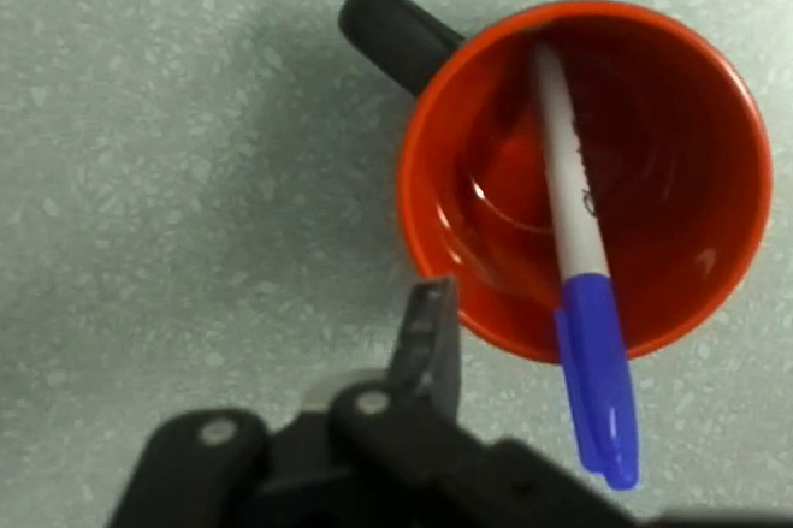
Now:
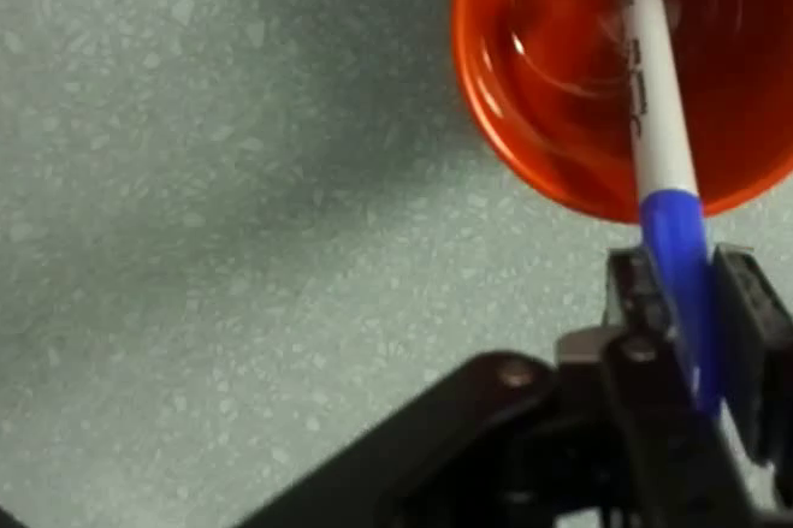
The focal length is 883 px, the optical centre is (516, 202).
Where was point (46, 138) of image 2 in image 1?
[77, 292]
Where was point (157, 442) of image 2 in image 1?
out of view
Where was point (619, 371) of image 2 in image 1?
on the gripper
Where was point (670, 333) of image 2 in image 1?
on the gripper
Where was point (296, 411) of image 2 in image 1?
out of view
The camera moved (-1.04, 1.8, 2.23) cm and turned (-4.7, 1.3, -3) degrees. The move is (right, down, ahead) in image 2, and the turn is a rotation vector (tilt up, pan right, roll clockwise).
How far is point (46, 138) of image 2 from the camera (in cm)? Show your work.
Match in image 1: (77, 292)
Lens distortion: small
With the camera's turn undone = (77, 292) rotated by (4.7, -1.3, 3) degrees = (51, 196)
Disparity in y = 196 − 138 = 58 px
Pixels from centre = 196 − 202 = -6 px
Depth = (focal length × move down − pixels from centre × move ahead) / disparity = (883 × 1.8 − (-6) × 2.23) / 58 = (1589.4 − (-13.38)) / 58 = 1602.78 / 58 = 27.6 cm
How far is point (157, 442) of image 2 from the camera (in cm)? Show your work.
Match in image 1: out of view, so can't triangulate
Depth ≈ 30.7 cm
